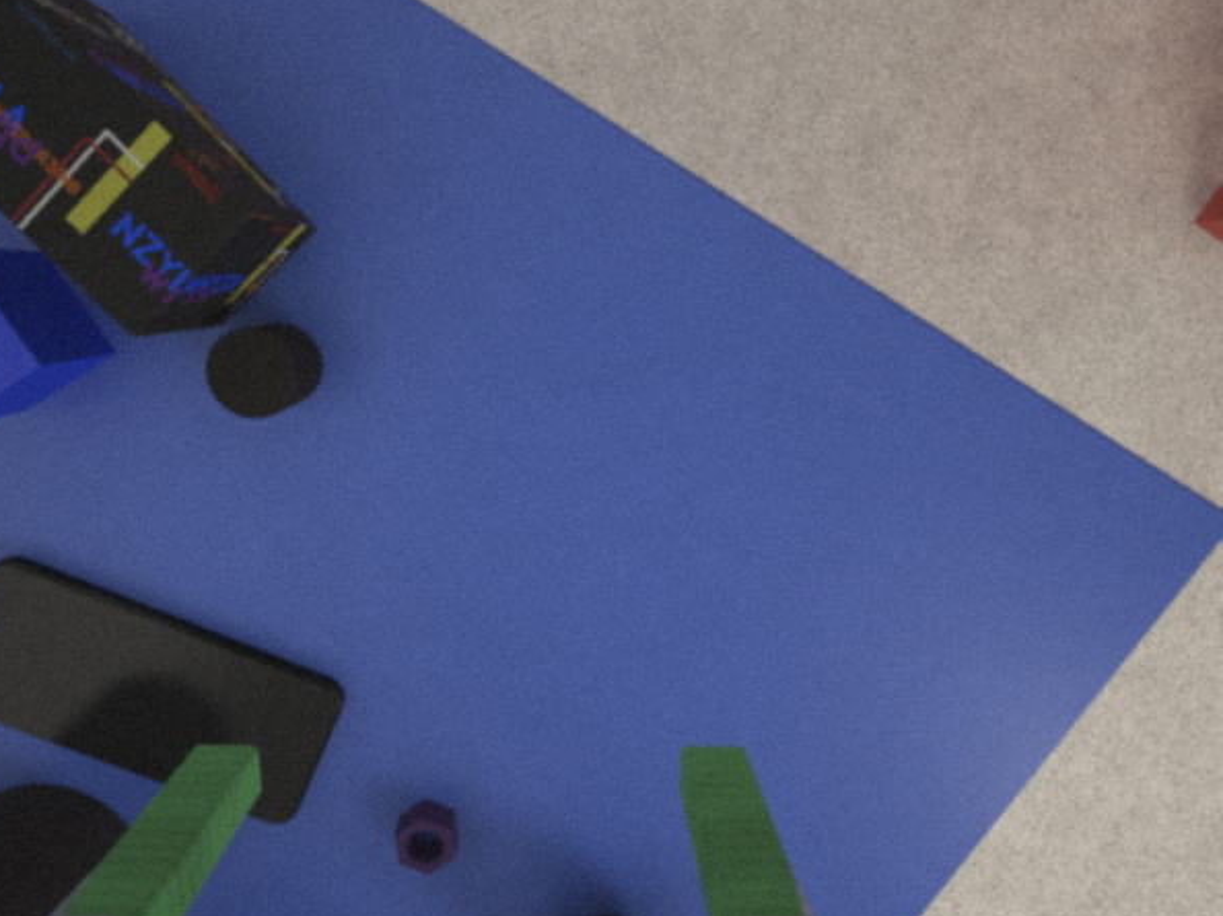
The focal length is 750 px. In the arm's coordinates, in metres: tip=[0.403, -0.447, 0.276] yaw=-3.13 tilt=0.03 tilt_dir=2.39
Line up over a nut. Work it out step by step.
Nut: at (423, 849)
Where the gripper would land: (525, 441)
Gap right in the image ≈ -0.048 m
Gap up in the image ≈ -0.192 m
Image right, in the arm's axes = (cos(yaw), sin(yaw)) = (cos(-3.13), sin(-3.13)) = (-1.000, -0.012)
Image up, in the arm's axes = (-sin(yaw), cos(yaw)) = (0.012, -1.000)
Move = gap right * image right + gap up * image up = -0.048 * (-1.000, -0.012) + (-0.192) * (0.012, -1.000) = (0.046, 0.193) m
New position = tip + move = (0.403, -0.447) + (0.046, 0.193) = (0.449, -0.254) m
Distance to move = sqrt(0.046^2 + 0.193^2) = 0.198 m
Lined up before moving (within 0.02 m)? 0.198 >= 0.02, so no
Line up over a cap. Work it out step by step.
Cap: at (264, 369)
Where the gripper would land: (525, 441)
Gap right in the image ≈ -0.094 m
Gap up in the image ≈ 0.034 m
Image right, in the arm's axes = (cos(yaw), sin(yaw)) = (cos(-3.13), sin(-3.13)) = (-1.000, -0.012)
Image up, in the arm's axes = (-sin(yaw), cos(yaw)) = (0.012, -1.000)
Move = gap right * image right + gap up * image up = -0.094 * (-1.000, -0.012) + 0.034 * (0.012, -1.000) = (0.094, -0.033) m
New position = tip + move = (0.403, -0.447) + (0.094, -0.033) = (0.497, -0.480) m
Distance to move = sqrt(0.094^2 + (-0.033)^2) = 0.100 m
Lined up before moving (within 0.02 m)? 0.100 >= 0.02, so no
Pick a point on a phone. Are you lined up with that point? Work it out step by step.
Phone: at (138, 684)
Where the gripper would land: (525, 441)
Gap right in the image ≈ -0.168 m
Gap up in the image ≈ -0.106 m
Image right, in the arm's axes = (cos(yaw), sin(yaw)) = (cos(-3.13), sin(-3.13)) = (-1.000, -0.012)
Image up, in the arm's axes = (-sin(yaw), cos(yaw)) = (0.012, -1.000)
Move = gap right * image right + gap up * image up = -0.168 * (-1.000, -0.012) + (-0.106) * (0.012, -1.000) = (0.167, 0.108) m
New position = tip + move = (0.403, -0.447) + (0.167, 0.108) = (0.570, -0.339) m
Distance to move = sqrt(0.167^2 + 0.108^2) = 0.199 m
Lined up (within 0.02 m)? 0.199 >= 0.02, so no
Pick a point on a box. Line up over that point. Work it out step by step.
Box: at (91, 147)
Where the gripper would land: (525, 441)
Gap right in the image ≈ -0.127 m
Gap up in the image ≈ 0.105 m
Image right, in the arm's axes = (cos(yaw), sin(yaw)) = (cos(-3.13), sin(-3.13)) = (-1.000, -0.012)
Image up, in the arm's axes = (-sin(yaw), cos(yaw)) = (0.012, -1.000)
Move = gap right * image right + gap up * image up = -0.127 * (-1.000, -0.012) + 0.105 * (0.012, -1.000) = (0.128, -0.103) m
New position = tip + move = (0.403, -0.447) + (0.128, -0.103) = (0.531, -0.550) m
Distance to move = sqrt(0.128^2 + (-0.103)^2) = 0.164 m
Lined up before moving (within 0.02 m)? 0.164 >= 0.02, so no
